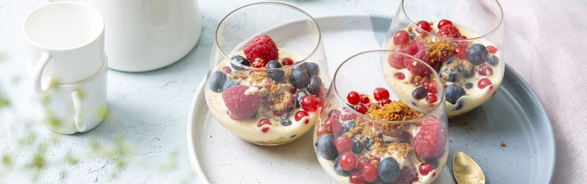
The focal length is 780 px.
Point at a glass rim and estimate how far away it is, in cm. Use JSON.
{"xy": [404, 121], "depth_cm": 49.6}
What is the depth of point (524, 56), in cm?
71.4
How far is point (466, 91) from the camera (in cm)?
59.9
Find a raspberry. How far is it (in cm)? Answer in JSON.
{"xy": [241, 102], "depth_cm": 53.8}
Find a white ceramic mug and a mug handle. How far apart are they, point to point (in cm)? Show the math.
White ceramic mug: pixel (77, 104), depth ≈ 59.2 cm
Mug handle: pixel (40, 75), depth ≈ 55.0 cm
Offset across the image ≈ 2.5 cm
Depth offset = 59.2 - 55.0 = 4.2 cm
Straight-line distance = sqrt(offset across the image^2 + depth offset^2) = sqrt(2.5^2 + 4.2^2) = 4.9 cm
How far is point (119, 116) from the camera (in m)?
0.649
